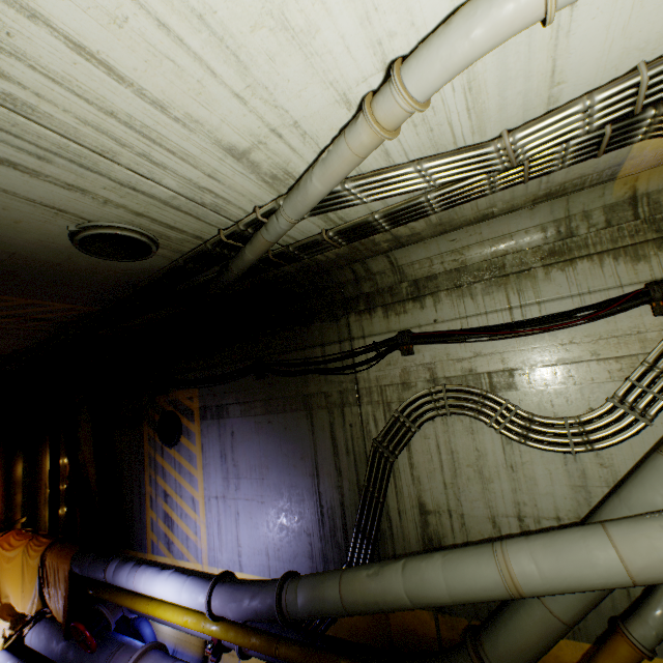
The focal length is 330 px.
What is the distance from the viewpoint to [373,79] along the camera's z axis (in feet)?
7.03

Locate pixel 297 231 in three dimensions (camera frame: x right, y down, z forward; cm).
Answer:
(-41, -122, 405)

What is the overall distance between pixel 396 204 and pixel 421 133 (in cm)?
99

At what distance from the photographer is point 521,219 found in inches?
172

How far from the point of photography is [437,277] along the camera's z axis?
5.07 meters

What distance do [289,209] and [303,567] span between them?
5.88 metres

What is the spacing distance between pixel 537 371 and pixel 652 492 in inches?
62.5

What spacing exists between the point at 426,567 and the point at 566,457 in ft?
7.13

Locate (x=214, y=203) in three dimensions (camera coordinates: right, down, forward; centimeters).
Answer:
(-115, -126, 327)

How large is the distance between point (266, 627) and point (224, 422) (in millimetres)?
3512

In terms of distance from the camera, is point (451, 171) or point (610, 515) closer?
point (451, 171)

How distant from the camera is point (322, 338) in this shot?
5977mm

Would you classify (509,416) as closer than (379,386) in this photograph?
Yes

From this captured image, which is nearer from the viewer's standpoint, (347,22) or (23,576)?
(347,22)

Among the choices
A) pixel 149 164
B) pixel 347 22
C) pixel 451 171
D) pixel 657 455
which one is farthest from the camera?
pixel 657 455

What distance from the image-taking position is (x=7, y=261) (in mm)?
3883

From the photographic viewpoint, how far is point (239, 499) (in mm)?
6594

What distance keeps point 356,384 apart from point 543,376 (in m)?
2.66

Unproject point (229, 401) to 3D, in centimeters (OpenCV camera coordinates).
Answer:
(-214, 147, 696)

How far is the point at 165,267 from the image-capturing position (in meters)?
4.45

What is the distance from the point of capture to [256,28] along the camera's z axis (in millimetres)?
1762

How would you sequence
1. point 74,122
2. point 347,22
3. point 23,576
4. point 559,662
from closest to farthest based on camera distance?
point 347,22
point 74,122
point 559,662
point 23,576

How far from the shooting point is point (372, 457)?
525 centimetres
